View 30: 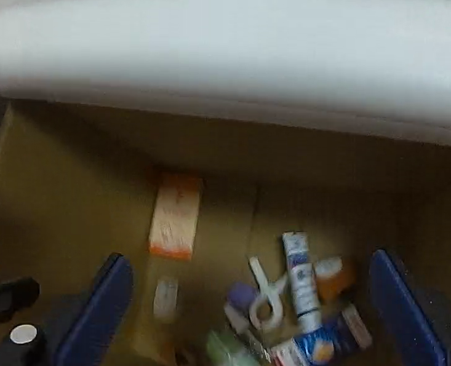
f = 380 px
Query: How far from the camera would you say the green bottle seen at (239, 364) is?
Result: 41.9 cm
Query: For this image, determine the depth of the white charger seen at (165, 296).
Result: 49.2 cm
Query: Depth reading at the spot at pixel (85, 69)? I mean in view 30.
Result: 19.0 cm
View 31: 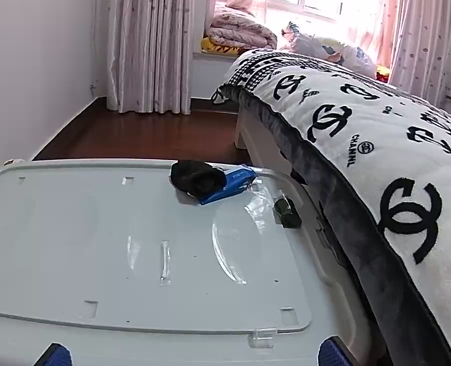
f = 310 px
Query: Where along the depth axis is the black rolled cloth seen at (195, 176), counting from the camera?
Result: 47.9 cm
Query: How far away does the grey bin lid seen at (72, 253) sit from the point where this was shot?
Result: 35.5 cm
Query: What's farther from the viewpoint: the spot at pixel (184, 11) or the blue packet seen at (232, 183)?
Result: The spot at pixel (184, 11)
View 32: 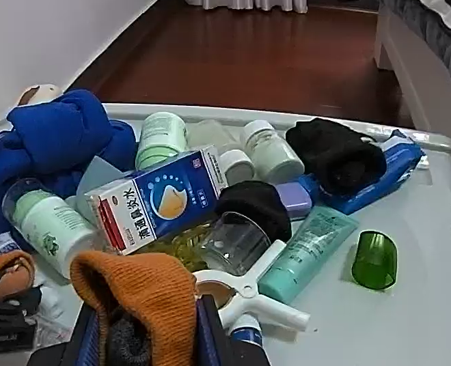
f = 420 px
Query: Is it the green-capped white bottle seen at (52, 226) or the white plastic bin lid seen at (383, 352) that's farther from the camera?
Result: The green-capped white bottle
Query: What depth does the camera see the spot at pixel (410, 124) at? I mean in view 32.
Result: 116.5 cm
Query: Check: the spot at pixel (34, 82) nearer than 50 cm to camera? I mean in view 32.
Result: No
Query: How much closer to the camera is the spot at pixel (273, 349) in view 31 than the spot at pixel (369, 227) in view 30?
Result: 14.9 cm
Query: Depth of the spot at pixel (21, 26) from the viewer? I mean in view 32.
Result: 88.4 cm
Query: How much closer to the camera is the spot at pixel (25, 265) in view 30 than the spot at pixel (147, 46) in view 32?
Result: 131.7 cm
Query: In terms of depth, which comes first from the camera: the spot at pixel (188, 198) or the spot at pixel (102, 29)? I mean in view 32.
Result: The spot at pixel (188, 198)
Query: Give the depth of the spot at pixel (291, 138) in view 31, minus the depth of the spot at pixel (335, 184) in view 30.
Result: 17.5 cm
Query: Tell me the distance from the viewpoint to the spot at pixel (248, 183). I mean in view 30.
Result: 49.2 cm
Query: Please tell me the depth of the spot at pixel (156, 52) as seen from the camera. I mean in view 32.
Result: 156.7 cm
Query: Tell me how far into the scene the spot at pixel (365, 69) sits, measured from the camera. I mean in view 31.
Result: 215.5 cm
